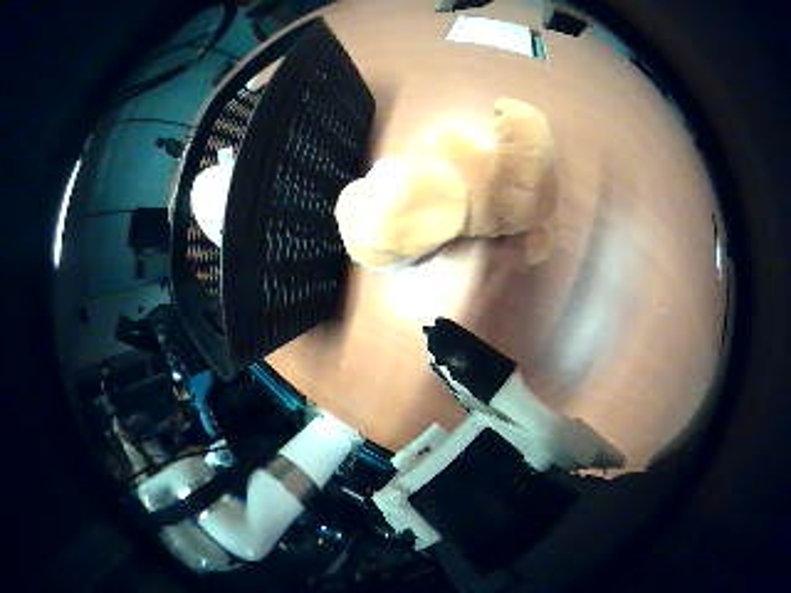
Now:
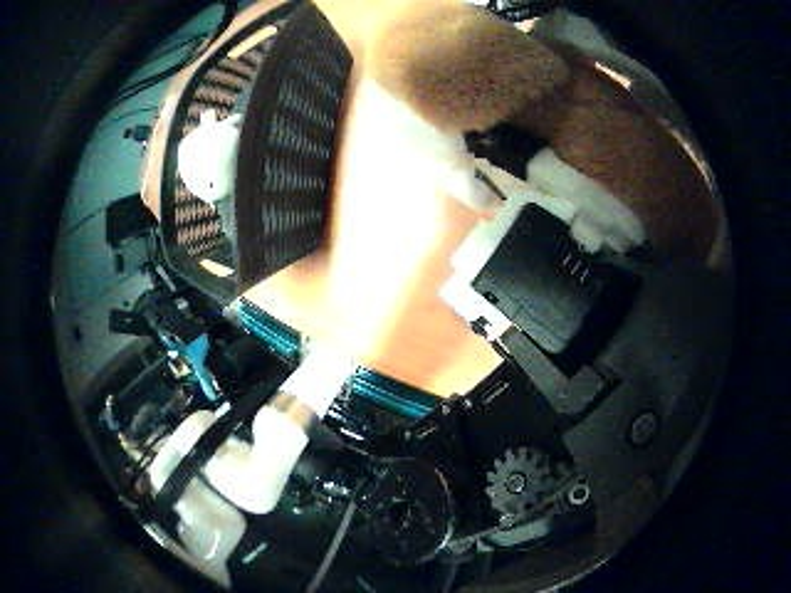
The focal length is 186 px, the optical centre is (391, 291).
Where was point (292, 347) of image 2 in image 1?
[298, 405]
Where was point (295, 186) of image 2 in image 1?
[303, 254]
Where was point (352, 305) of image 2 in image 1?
[364, 380]
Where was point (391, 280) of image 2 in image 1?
[411, 360]
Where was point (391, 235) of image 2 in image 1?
[413, 311]
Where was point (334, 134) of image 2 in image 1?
hidden
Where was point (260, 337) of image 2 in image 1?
[266, 387]
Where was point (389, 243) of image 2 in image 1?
[410, 320]
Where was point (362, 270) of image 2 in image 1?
[377, 346]
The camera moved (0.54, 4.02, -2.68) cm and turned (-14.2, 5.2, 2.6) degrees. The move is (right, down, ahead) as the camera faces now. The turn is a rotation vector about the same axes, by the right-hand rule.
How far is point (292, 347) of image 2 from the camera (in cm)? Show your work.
Match in image 1: (298, 405)
Lens distortion: too large to triangulate
Depth ≈ 42.0 cm
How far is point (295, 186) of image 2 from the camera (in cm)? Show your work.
Match in image 1: (303, 254)
Lens distortion: too large to triangulate
Depth ≈ 16.1 cm
